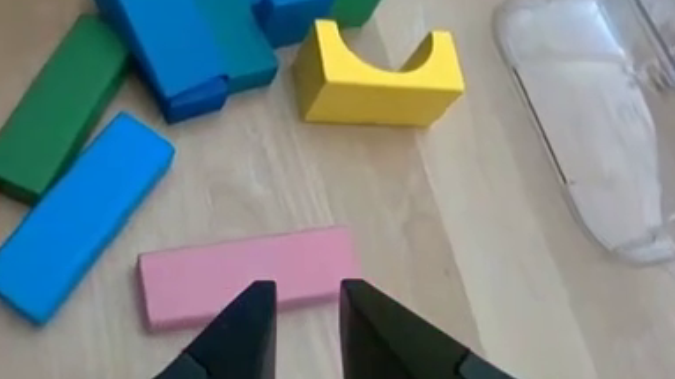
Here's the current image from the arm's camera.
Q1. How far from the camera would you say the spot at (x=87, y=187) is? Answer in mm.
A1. Somewhere near 186 mm.

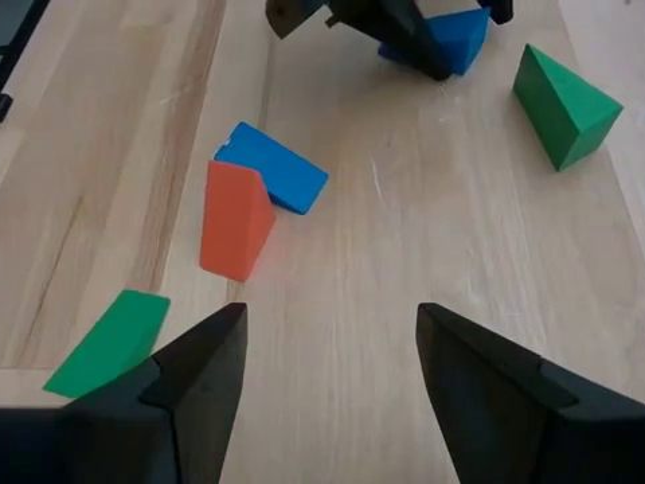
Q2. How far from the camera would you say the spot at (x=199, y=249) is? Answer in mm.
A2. Somewhere near 236 mm.

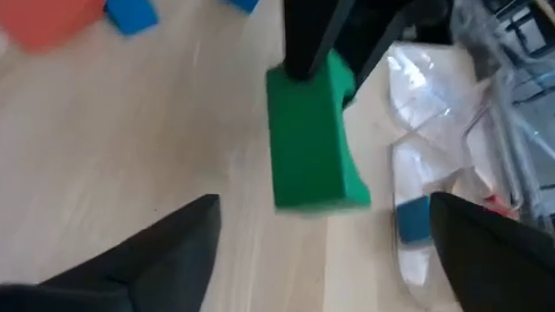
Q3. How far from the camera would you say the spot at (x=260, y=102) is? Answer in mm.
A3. Somewhere near 248 mm.

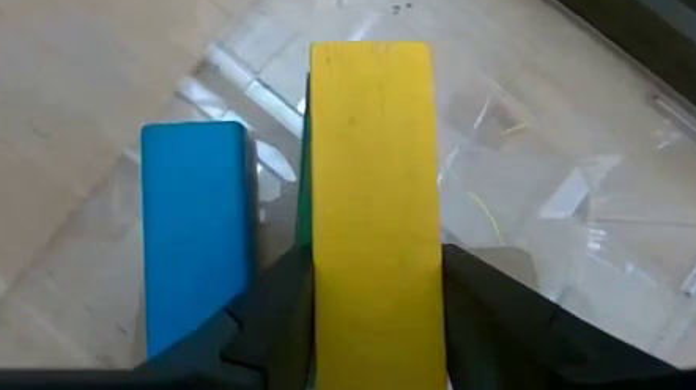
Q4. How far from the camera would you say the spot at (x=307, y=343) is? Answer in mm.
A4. Somewhere near 89 mm.

